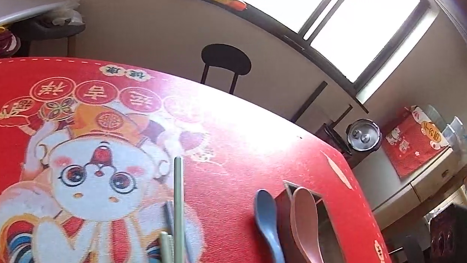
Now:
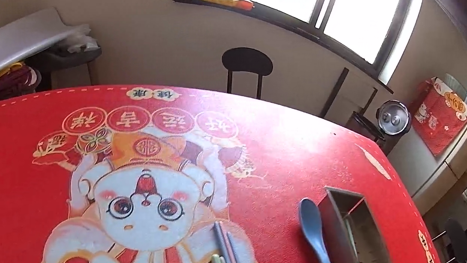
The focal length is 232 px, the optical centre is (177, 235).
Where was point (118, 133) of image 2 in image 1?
[83, 104]
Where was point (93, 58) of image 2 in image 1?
[75, 32]
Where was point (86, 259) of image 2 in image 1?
[32, 223]
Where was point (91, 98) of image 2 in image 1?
[63, 69]
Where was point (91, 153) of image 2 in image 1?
[53, 120]
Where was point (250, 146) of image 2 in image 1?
[213, 134]
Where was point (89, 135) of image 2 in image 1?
[54, 103]
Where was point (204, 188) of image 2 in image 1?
[160, 166]
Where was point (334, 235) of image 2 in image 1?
[288, 229]
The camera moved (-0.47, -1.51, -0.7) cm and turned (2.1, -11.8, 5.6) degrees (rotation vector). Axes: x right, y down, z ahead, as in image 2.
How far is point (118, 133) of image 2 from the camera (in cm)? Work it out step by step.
Match in image 1: (83, 104)
Lens distortion: too large to triangulate
Estimated depth ≈ 30.8 cm
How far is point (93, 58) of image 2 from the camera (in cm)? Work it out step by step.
Match in image 1: (75, 32)
Lens distortion: too large to triangulate
Estimated depth ≈ 66.8 cm
